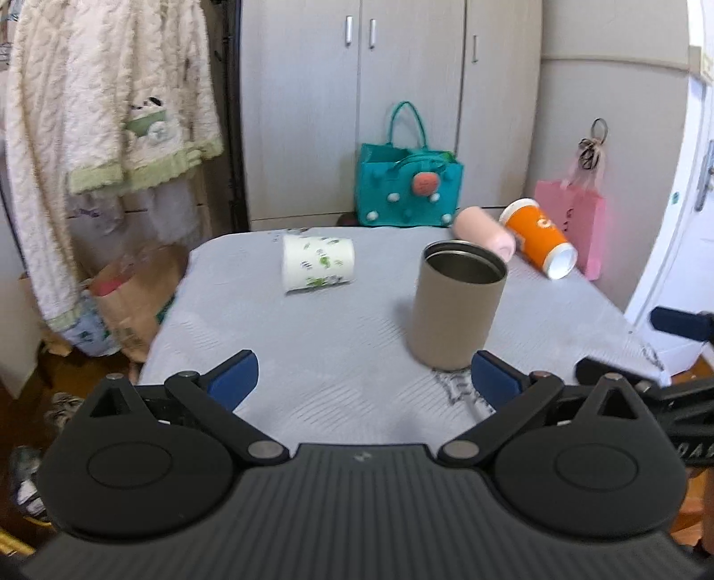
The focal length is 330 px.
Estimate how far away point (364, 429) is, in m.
0.242
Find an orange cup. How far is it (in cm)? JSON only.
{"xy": [538, 238], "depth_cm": 47.1}
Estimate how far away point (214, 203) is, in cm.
119.3
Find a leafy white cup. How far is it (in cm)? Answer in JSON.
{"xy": [319, 263], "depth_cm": 37.4}
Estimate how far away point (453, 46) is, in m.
0.877
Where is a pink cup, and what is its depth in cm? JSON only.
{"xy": [483, 229], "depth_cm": 47.2}
